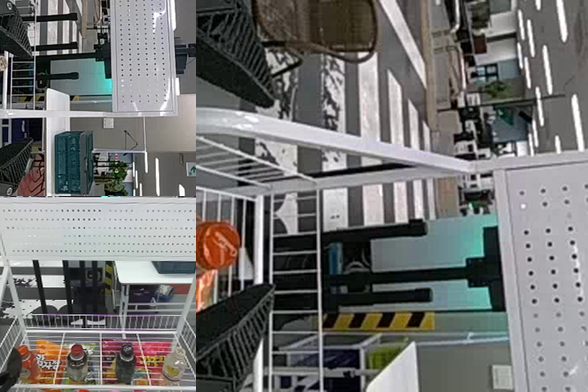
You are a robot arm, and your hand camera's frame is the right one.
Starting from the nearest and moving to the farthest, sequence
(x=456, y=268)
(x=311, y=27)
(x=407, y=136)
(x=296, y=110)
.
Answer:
1. (x=456, y=268)
2. (x=311, y=27)
3. (x=296, y=110)
4. (x=407, y=136)

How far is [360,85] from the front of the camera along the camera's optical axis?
3.70 metres

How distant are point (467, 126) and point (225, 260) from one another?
31.651 feet

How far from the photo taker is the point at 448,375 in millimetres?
2005

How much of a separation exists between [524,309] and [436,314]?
5.956ft

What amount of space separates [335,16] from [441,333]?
174.4cm

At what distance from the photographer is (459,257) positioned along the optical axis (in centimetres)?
214.4

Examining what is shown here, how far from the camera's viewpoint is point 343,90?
3312mm

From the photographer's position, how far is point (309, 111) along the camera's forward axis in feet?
8.83

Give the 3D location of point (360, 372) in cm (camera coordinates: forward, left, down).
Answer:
(155.6, 13.7, 77.6)

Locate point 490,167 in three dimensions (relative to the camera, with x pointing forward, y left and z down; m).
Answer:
(0.437, -0.125, -0.036)

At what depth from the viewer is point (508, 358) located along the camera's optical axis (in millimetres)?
1913

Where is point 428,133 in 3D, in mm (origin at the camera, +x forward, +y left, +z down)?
(6915, -731, -1235)

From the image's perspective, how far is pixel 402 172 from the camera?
18.82 inches

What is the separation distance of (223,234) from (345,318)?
2111 mm

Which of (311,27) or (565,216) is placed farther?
(311,27)

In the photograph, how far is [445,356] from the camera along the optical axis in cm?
202.5

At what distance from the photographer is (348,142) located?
335mm

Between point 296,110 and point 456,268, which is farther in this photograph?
point 296,110

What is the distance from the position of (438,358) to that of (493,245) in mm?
991

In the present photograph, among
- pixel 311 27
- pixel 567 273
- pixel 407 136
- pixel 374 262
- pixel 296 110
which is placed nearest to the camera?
pixel 567 273

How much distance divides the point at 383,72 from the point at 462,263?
3178 millimetres

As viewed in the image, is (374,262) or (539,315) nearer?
(539,315)
